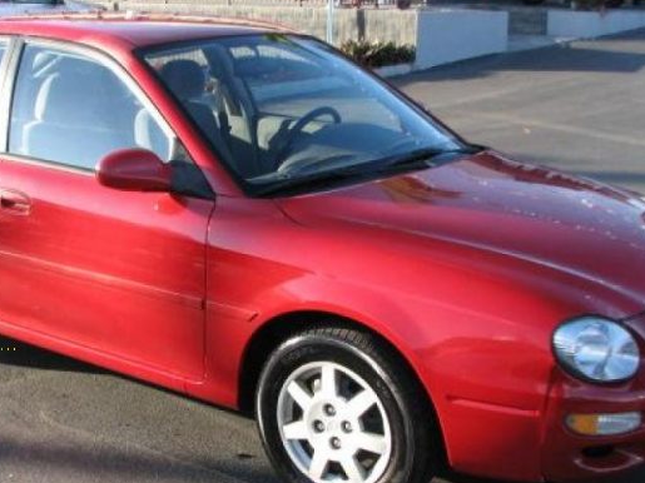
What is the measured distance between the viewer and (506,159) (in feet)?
15.6

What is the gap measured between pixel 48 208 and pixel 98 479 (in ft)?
3.66

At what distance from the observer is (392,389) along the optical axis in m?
3.45

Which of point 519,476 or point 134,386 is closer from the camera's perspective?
point 519,476

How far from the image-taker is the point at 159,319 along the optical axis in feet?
13.0

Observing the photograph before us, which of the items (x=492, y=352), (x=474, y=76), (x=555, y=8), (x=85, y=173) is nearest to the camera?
(x=492, y=352)

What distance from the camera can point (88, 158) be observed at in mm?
4221

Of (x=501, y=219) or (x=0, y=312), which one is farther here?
(x=0, y=312)

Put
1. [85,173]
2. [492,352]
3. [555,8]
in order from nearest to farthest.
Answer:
[492,352] < [85,173] < [555,8]

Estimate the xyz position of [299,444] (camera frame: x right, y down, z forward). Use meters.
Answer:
(-0.08, 0.73, 3.76)

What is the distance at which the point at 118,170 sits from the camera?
3.77 metres

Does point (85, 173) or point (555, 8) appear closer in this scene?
point (85, 173)

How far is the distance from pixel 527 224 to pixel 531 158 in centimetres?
662

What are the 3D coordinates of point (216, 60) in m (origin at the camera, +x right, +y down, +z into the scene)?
(-0.45, -0.76, 4.42)

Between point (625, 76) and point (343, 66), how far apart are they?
481 inches

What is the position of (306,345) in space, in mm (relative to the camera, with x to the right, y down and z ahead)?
(-56, 360, 3612)

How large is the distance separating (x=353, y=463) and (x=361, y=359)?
1.31 feet

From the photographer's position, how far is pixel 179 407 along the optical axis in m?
4.57

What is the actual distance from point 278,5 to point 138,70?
15733mm

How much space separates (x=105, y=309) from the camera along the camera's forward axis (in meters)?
4.13

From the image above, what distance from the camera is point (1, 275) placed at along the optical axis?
14.6ft

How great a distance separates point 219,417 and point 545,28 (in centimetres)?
1886

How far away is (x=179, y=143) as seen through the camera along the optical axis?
3974 mm
